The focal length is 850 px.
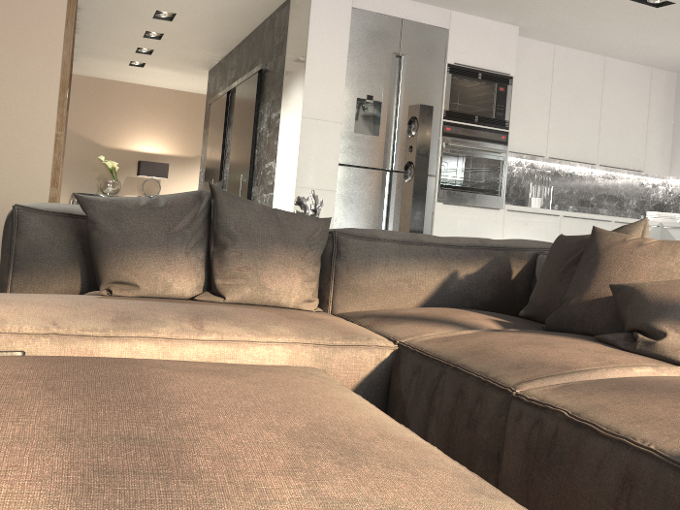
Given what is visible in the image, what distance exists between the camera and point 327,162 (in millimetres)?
6282

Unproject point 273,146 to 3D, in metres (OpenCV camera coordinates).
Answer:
(-0.54, -0.88, 6.91)

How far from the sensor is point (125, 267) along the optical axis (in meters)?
2.66

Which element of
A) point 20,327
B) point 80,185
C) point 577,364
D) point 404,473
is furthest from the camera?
point 80,185

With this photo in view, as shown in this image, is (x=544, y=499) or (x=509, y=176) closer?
(x=544, y=499)

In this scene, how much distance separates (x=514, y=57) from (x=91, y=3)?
3.77m

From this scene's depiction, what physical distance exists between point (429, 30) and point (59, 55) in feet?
9.51

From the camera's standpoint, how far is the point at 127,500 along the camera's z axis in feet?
2.85

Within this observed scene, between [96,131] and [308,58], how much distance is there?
21.9ft

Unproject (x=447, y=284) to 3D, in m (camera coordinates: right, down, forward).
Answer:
(0.40, 0.11, 3.15)

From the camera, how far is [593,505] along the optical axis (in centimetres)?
142

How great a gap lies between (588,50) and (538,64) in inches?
22.6

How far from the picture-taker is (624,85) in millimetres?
7898

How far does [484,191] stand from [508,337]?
15.8 ft

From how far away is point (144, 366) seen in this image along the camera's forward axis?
4.62 ft

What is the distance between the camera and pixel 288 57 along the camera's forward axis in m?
6.65

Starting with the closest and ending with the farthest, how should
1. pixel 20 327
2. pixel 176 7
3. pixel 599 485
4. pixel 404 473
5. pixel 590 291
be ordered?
pixel 404 473 → pixel 599 485 → pixel 20 327 → pixel 590 291 → pixel 176 7

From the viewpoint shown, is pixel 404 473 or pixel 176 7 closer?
pixel 404 473

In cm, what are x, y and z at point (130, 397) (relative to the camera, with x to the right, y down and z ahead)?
(-28, 19, 116)

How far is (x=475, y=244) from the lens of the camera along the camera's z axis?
3.28 m

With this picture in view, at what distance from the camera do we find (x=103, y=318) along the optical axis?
2250 millimetres

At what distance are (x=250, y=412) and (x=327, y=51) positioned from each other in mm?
5330

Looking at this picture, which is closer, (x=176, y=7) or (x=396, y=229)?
(x=396, y=229)
